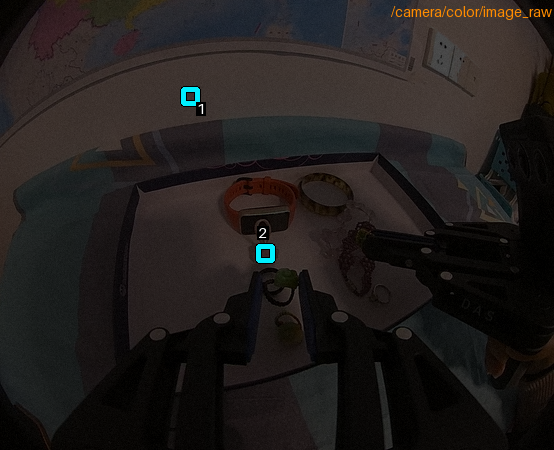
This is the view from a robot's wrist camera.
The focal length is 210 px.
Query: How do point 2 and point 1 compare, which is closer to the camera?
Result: point 2
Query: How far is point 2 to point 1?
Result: 21.4 cm
